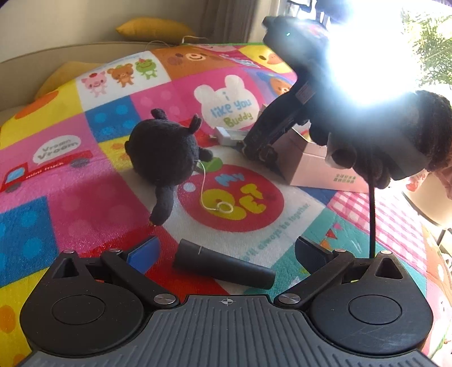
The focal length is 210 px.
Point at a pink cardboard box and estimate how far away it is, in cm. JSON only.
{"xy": [325, 172], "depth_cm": 28.1}
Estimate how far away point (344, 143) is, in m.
0.161
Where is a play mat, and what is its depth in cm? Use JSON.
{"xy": [85, 183], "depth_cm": 20.0}
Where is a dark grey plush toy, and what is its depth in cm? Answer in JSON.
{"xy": [164, 154], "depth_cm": 19.5}
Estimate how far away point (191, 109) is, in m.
0.402
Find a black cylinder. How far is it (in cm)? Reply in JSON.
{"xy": [225, 264], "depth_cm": 14.0}
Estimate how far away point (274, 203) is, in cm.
24.5
